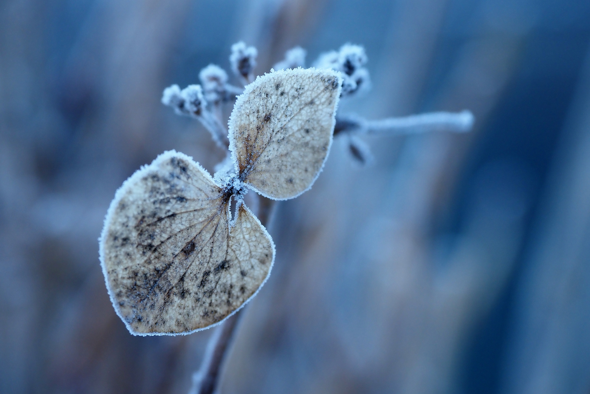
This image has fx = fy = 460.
Operator: Depth estimate for the surface at [275, 184], please.
Robot: 0.038m
Operator: So how far away from us is the surface at [197, 212] in this picture?
Robot: 0.039m
Operator: How far would I have to move to get from the surface at [240, 245] to the dried plant stem seen at [407, 123] in a straight line?
Robot: 0.023m
Operator: distance from the surface at [275, 184] to the surface at [197, 212]?
Robot: 0.007m
